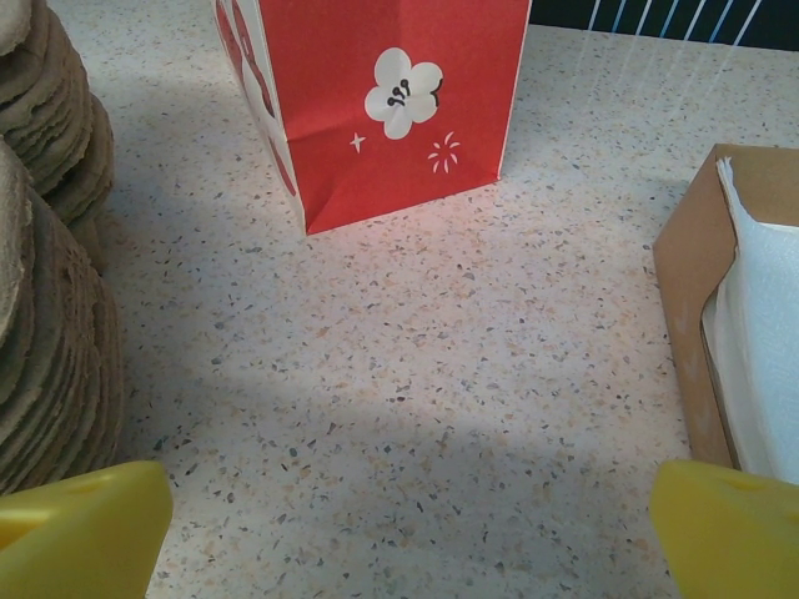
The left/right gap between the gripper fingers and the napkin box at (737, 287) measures 10.5 cm to the right.
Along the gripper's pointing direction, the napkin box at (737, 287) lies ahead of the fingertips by 7.3 cm.
